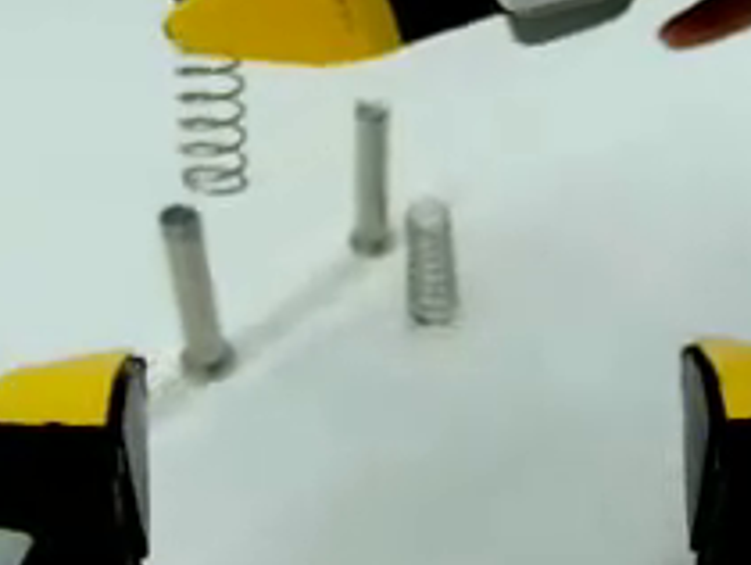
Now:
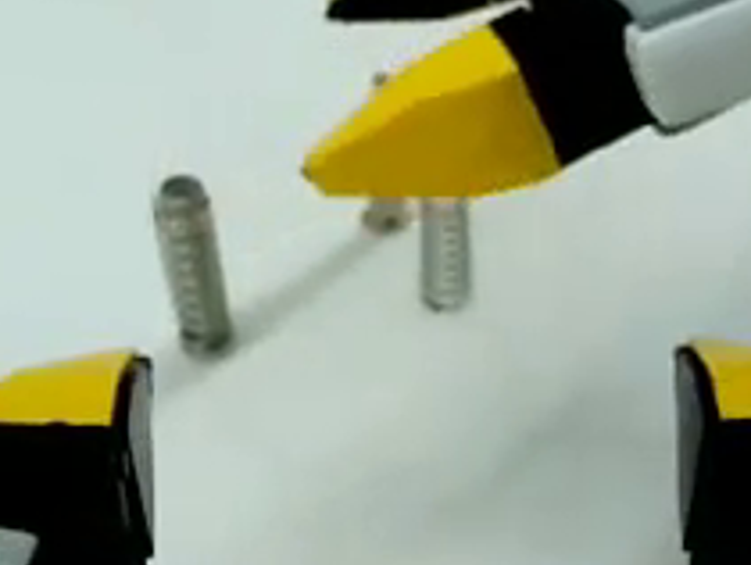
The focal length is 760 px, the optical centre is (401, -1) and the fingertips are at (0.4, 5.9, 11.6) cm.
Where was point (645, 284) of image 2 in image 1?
[635, 292]
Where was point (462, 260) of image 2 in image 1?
[448, 276]
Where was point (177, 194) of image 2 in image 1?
[172, 222]
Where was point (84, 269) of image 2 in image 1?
[80, 296]
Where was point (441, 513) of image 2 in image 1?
[438, 524]
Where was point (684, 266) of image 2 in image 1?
[675, 274]
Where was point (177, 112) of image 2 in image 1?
[164, 147]
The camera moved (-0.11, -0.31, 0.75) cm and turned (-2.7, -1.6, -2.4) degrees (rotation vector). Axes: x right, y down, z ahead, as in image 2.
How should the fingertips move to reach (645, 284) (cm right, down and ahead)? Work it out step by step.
Match in image 1: (635, 292)
Lens distortion: too large to triangulate
Depth ≈ 22.8 cm
Right of the camera ≈ 8.0 cm
Down from the camera ≈ 9.3 cm
Offset = (right, down, depth) - fingertips = (8.0, 9.3, 22.8) - (0.4, 5.9, 11.6) = (7.6, 3.4, 11.2) cm
Between the fingers? no
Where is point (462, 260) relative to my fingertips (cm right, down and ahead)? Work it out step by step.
Match in image 1: (448, 276)
Lens distortion: too large to triangulate
Depth ≈ 23.0 cm
Right of the camera ≈ 1.9 cm
Down from the camera ≈ 8.3 cm
Offset = (right, down, depth) - fingertips = (1.9, 8.3, 23.0) - (0.4, 5.9, 11.6) = (1.5, 2.4, 11.4) cm
Between the fingers? no
